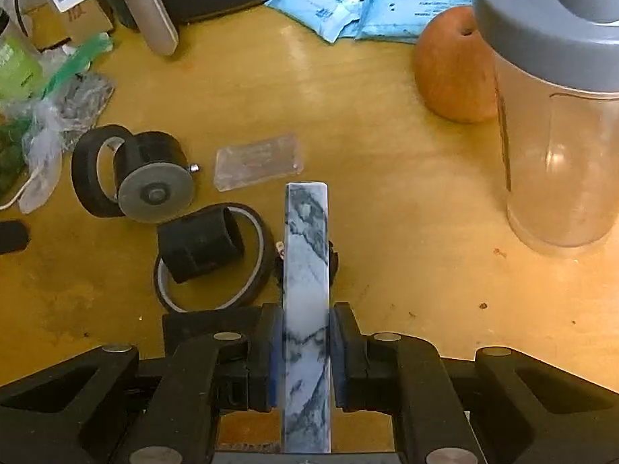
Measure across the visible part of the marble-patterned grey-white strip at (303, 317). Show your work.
Physical size ≈ 1.2 cm
Edges: (283, 317), (328, 317)
Apparent size = 328 − 283 = 45 px
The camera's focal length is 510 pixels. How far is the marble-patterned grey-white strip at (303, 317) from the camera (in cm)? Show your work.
Distance from the camera = focal length × physical size / apparent size = 510 × 1.2 / 45 = 13.6 cm
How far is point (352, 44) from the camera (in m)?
0.42
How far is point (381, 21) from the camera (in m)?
0.38
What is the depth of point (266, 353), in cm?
10.5
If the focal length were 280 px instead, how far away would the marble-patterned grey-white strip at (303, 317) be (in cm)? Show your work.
Distance from the camera = focal length × physical size / apparent size = 280 × 1.2 / 45 = 7.5 cm
